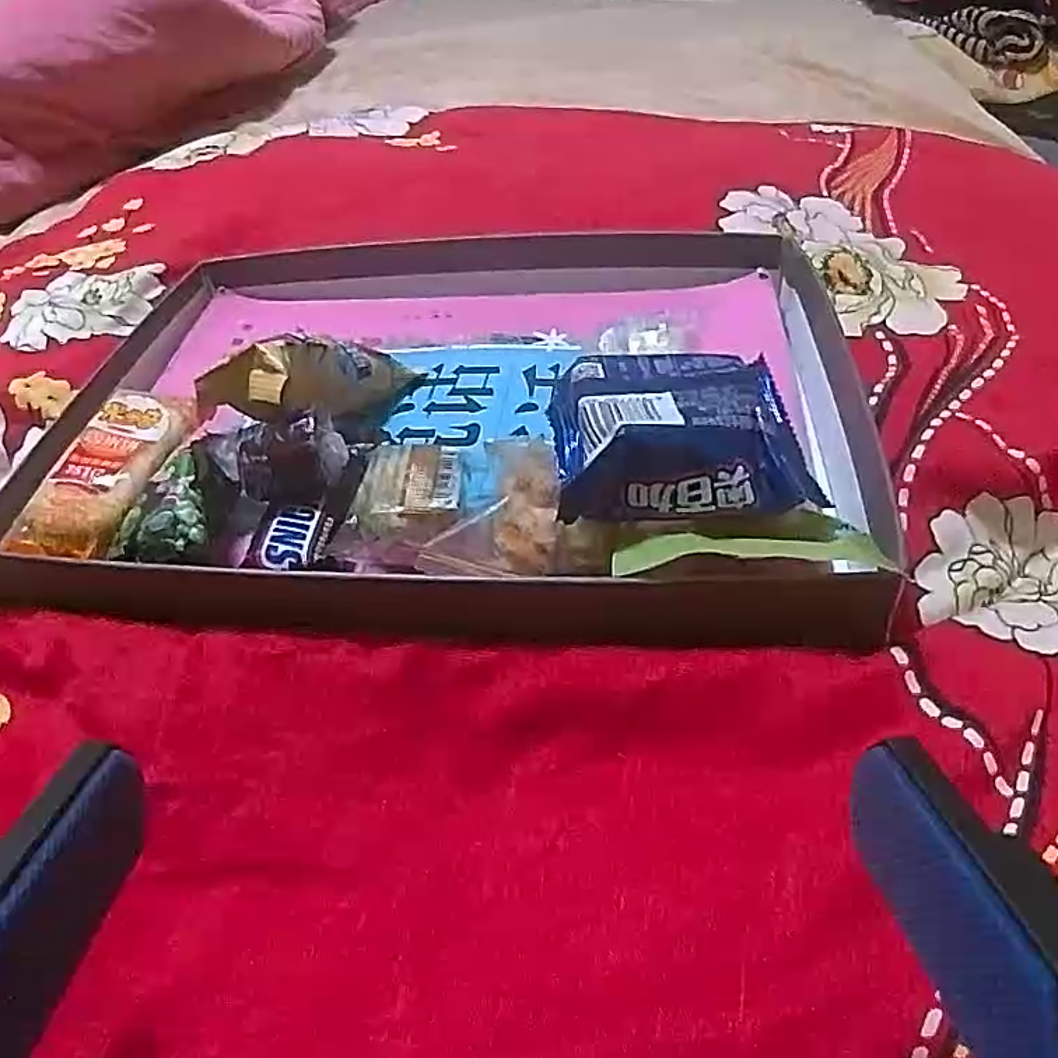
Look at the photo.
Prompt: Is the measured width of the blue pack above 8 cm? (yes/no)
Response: No

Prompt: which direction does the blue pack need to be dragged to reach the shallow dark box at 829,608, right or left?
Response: right

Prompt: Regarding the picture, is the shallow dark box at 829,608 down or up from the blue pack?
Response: down

